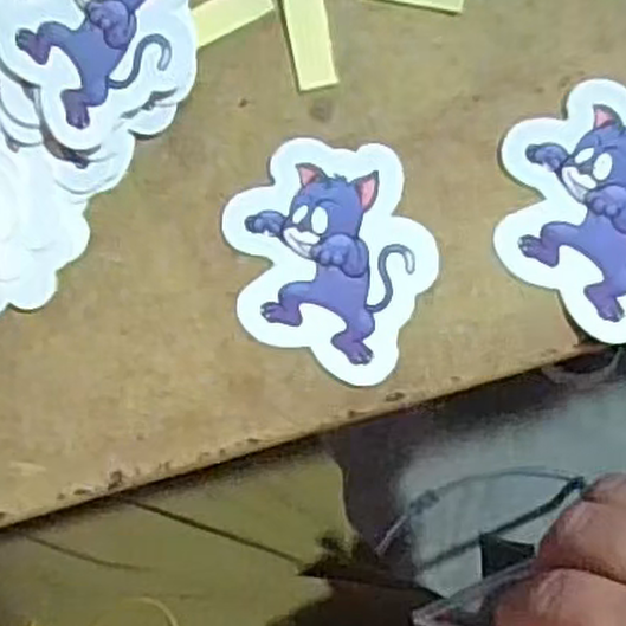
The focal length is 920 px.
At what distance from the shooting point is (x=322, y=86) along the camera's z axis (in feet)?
0.80

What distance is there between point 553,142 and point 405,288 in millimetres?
53

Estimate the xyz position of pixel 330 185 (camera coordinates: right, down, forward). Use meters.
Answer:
(0.005, -0.034, 0.244)

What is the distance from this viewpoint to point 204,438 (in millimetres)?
243

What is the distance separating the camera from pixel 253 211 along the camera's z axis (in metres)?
0.25

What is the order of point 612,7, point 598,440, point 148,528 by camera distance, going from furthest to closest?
point 598,440 → point 148,528 → point 612,7

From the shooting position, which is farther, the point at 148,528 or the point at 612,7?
the point at 148,528

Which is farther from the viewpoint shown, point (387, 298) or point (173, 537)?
point (173, 537)

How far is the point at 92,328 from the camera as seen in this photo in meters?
0.25

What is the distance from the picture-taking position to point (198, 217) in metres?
0.25

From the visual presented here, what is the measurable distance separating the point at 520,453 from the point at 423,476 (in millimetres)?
102

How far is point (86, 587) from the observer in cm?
38.9

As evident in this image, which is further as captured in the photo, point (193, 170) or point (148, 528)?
point (148, 528)

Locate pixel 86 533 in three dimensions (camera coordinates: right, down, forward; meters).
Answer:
(-0.097, 0.094, 0.392)

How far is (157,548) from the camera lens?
396mm

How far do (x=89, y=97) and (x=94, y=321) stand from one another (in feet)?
0.19

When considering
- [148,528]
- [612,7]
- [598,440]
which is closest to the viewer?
[612,7]

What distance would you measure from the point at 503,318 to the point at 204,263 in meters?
0.08

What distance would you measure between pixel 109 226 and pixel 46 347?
0.121 ft

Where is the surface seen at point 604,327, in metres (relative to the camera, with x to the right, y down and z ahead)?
(0.073, 0.004, 0.230)

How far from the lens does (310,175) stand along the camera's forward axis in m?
0.24

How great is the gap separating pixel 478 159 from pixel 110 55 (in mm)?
100

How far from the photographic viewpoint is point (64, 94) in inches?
9.65
